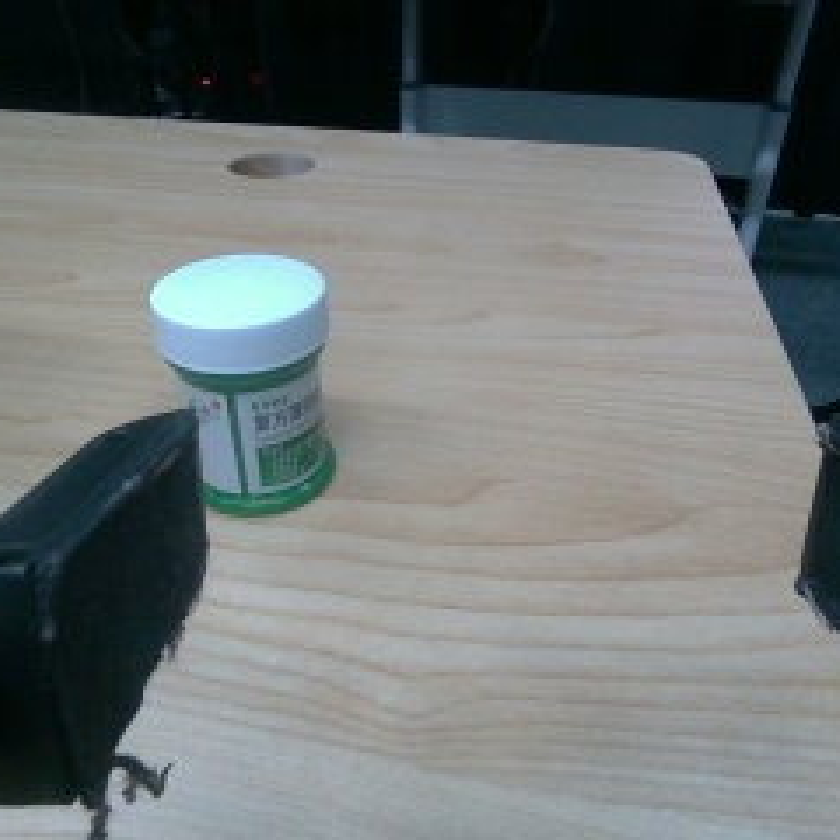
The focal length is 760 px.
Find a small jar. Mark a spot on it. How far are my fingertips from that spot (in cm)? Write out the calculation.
Where the fingertips would meet: pixel (489, 463), depth ≈ 11.2 cm
Small jar: pixel (243, 302), depth ≈ 17.2 cm
Ahead = object depth - fingertip depth = 17.2 - 11.2 = 6.0 cm
Right of the fingertips ≈ -5.1 cm
Down from the fingertips ≈ -3.3 cm
Straight-line distance = √(ahead² + right² + down²) = √(6.0² + (-5.1)² + (-3.3)²) = 8.5 cm
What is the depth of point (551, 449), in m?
0.22
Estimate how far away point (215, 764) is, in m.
0.14
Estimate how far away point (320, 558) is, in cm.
18.2
